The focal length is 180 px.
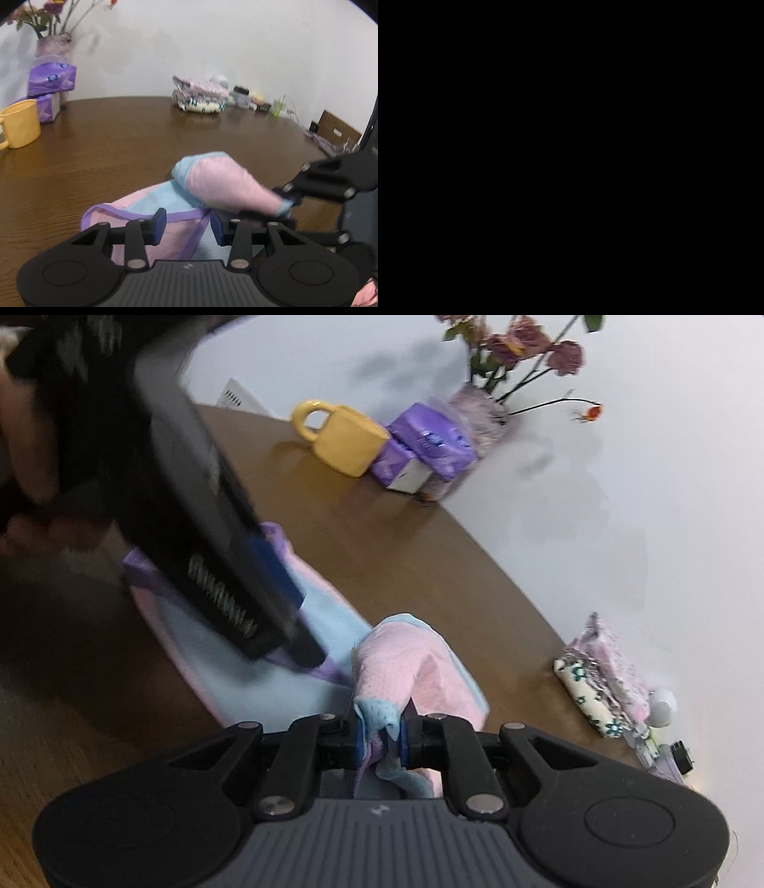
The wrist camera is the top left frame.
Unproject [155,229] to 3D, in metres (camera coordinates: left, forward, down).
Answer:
(0.022, 0.108, 0.038)

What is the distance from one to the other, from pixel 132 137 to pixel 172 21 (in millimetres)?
549

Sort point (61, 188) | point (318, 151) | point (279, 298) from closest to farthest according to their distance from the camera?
point (279, 298) → point (61, 188) → point (318, 151)

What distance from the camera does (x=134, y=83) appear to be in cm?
60.3

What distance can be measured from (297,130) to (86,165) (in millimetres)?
880

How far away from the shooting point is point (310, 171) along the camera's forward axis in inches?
5.42

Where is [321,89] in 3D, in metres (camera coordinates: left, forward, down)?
(-1.259, 1.193, -0.775)

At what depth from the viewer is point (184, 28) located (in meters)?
0.544

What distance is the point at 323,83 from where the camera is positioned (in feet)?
3.781

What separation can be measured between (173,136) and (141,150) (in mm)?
96

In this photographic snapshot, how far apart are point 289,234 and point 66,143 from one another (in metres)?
0.359

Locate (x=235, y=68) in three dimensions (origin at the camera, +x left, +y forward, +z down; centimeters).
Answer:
(-22.8, 75.9, -51.4)

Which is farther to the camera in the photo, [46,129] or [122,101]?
[122,101]

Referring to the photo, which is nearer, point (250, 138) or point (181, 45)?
point (250, 138)

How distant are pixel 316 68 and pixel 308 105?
364 millimetres

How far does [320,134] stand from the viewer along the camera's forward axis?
1.097m

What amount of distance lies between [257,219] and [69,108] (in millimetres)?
552

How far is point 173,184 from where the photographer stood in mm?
237

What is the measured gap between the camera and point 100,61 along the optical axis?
1.603 feet

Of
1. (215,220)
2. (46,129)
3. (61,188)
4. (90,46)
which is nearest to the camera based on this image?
(215,220)

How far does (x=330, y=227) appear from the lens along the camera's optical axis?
0.228m

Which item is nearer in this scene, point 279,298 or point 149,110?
point 279,298

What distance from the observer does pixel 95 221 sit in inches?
6.52
